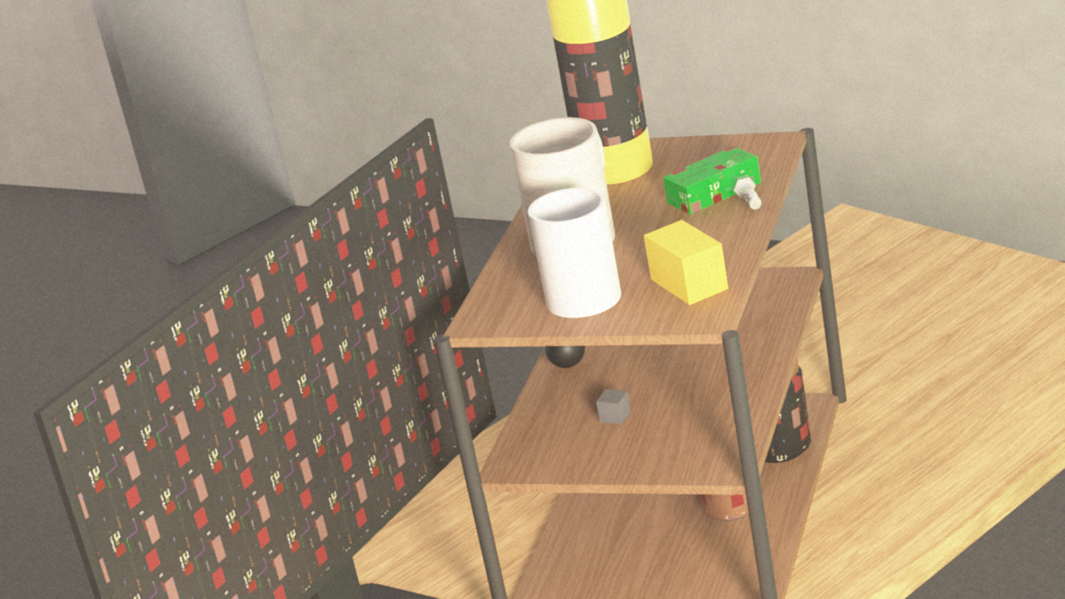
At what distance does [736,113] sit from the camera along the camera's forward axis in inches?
166.87

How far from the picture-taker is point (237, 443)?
5.875 feet

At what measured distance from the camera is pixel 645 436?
1.96 meters

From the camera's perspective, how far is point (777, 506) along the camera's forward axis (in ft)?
6.87

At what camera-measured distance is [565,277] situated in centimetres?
184.1

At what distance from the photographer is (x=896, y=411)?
2226mm

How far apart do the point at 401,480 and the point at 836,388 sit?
0.52 meters

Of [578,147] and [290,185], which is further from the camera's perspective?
[290,185]

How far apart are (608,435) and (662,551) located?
15.9 centimetres

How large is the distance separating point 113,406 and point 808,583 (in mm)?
698

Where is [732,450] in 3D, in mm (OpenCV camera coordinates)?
(181, 136, 1913)

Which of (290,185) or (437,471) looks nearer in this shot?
(437,471)

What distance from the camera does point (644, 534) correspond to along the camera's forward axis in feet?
6.86

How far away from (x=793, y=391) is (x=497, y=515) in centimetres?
32.9

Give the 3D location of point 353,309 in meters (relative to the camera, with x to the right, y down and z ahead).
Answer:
(-0.161, 0.009, 1.903)

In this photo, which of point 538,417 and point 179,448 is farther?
point 538,417

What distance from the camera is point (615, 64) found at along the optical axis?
80.10 inches
